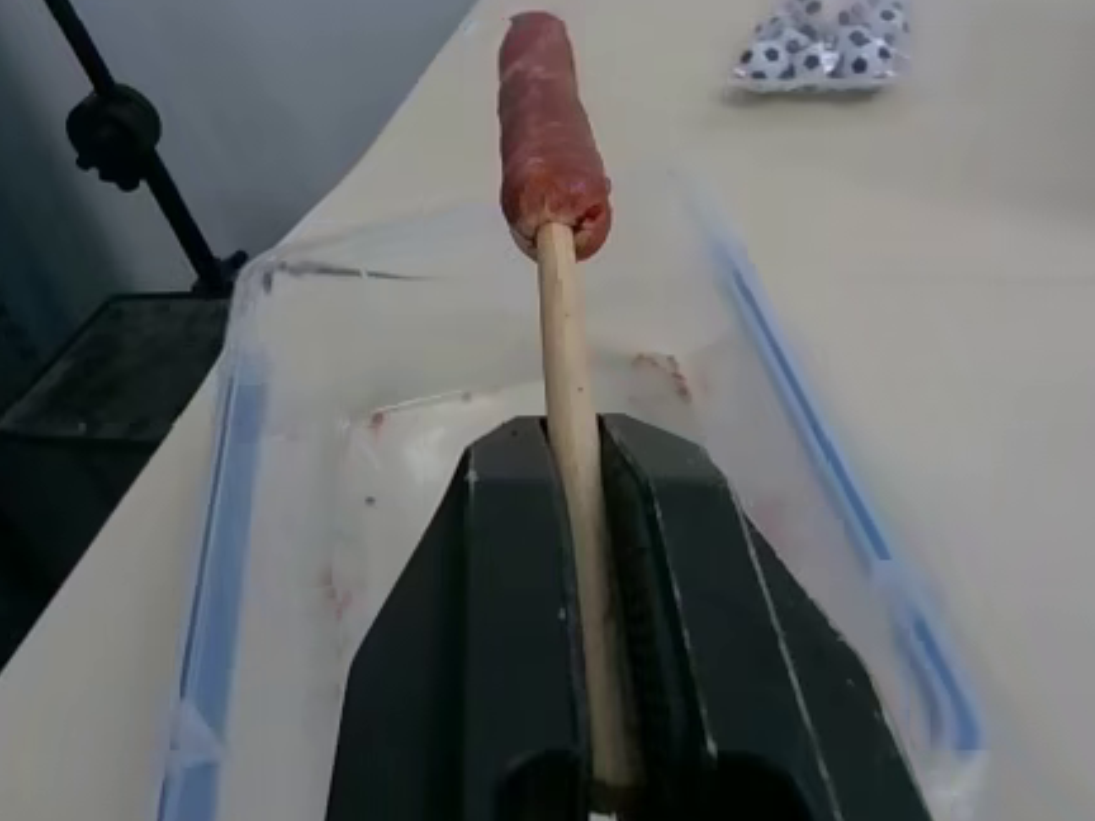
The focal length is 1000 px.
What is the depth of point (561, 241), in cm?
12.4
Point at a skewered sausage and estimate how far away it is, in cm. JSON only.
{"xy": [548, 133], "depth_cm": 13.9}
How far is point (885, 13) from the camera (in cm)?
46.1
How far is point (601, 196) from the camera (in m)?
0.130
